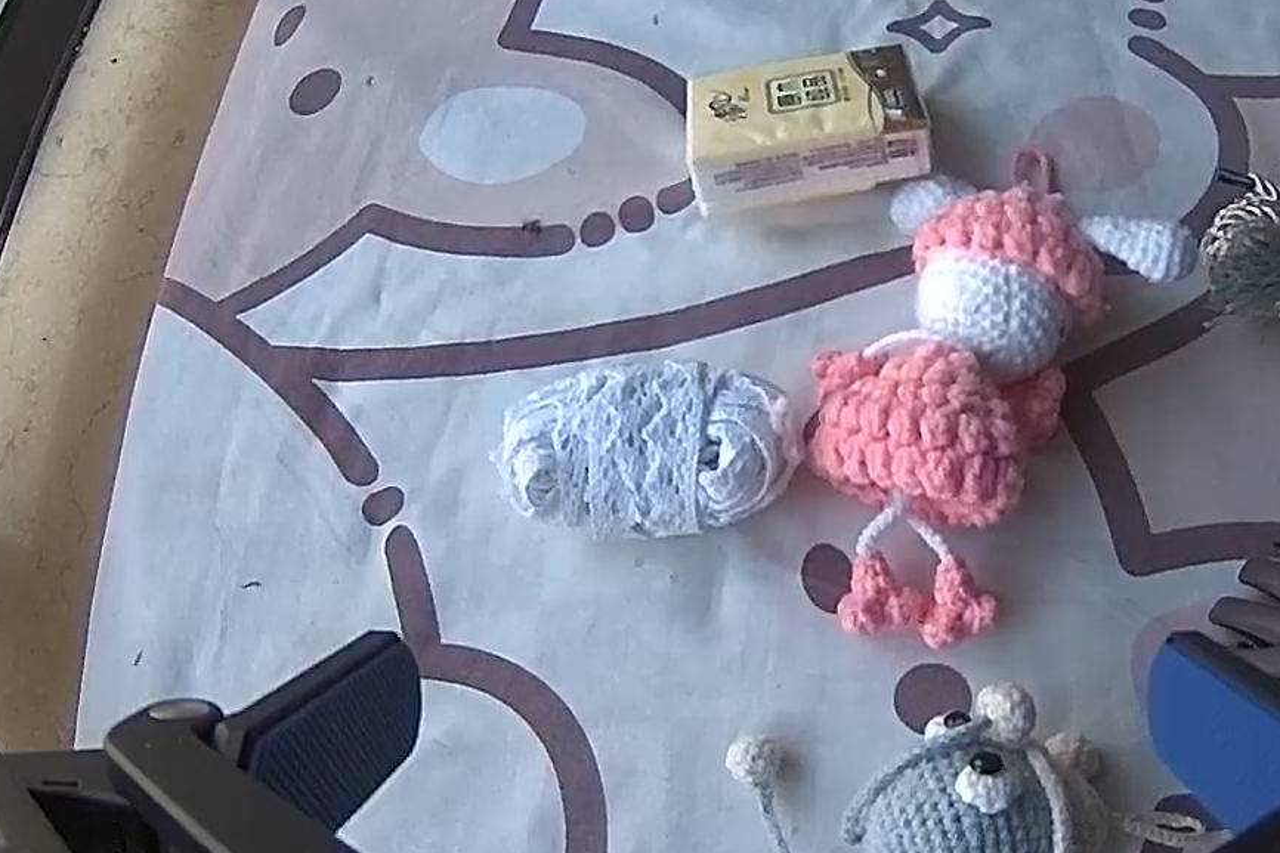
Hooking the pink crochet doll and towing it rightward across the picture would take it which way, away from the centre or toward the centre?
away from the centre
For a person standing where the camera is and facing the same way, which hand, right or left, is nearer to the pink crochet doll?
right
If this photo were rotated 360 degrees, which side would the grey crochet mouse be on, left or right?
right
